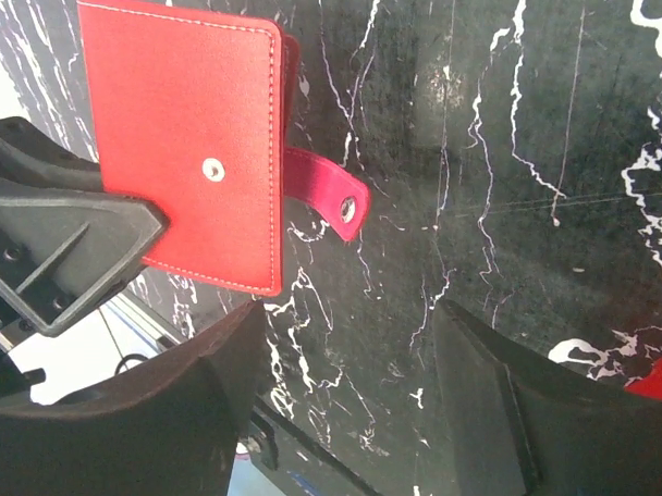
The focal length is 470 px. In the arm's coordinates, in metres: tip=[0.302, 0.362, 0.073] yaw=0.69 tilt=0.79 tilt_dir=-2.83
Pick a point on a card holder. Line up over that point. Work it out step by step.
Card holder: at (192, 69)
Going straight down, the gripper lands at: (447, 237)
Error right in the picture ~ -0.070 m
Error up in the picture ~ 0.062 m
Picture right, in the arm's axes = (cos(yaw), sin(yaw)) = (cos(0.69), sin(0.69)) = (0.771, 0.637)
Picture up, in the arm's axes = (-sin(yaw), cos(yaw)) = (-0.637, 0.771)
Move = error right * picture right + error up * picture up = -0.070 * (0.771, 0.637) + 0.062 * (-0.637, 0.771) = (-0.093, 0.003) m
Goal = tip + move = (0.302, 0.362) + (-0.093, 0.003) = (0.209, 0.365) m
Distance to move = sqrt((-0.093)**2 + 0.003**2) = 0.093 m
Lined up before moving (within 0.02 m)? 0.093 >= 0.02, so no
